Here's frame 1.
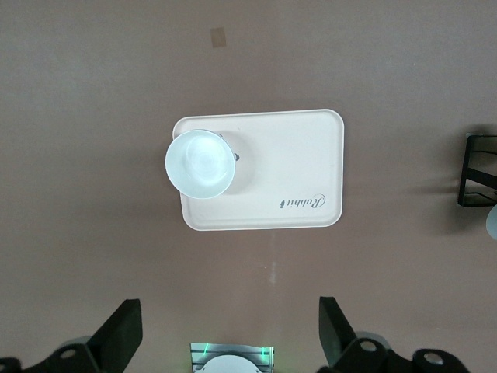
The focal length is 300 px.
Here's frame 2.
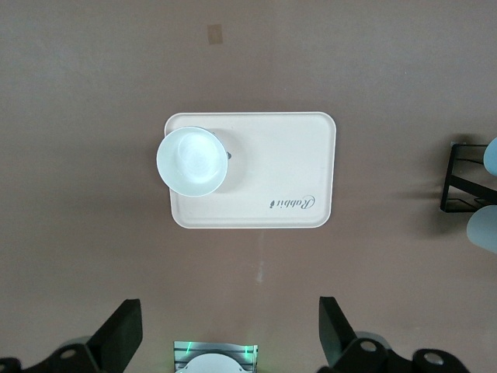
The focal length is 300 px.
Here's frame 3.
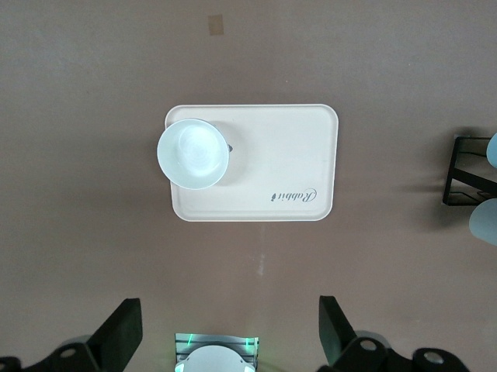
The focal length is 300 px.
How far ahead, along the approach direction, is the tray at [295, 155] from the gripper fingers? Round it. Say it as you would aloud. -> forty centimetres
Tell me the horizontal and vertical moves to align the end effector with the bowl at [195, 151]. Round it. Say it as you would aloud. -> left by nine centimetres, up by ten centimetres
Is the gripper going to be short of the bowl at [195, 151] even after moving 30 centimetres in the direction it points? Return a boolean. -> true
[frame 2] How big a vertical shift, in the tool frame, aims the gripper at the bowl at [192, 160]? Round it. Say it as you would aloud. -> up by eight centimetres
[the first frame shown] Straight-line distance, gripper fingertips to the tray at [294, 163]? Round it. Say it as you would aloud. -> forty-two centimetres
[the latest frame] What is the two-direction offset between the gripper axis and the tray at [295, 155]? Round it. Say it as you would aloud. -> right by nine centimetres, up by nine centimetres
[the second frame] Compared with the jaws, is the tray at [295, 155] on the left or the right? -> right
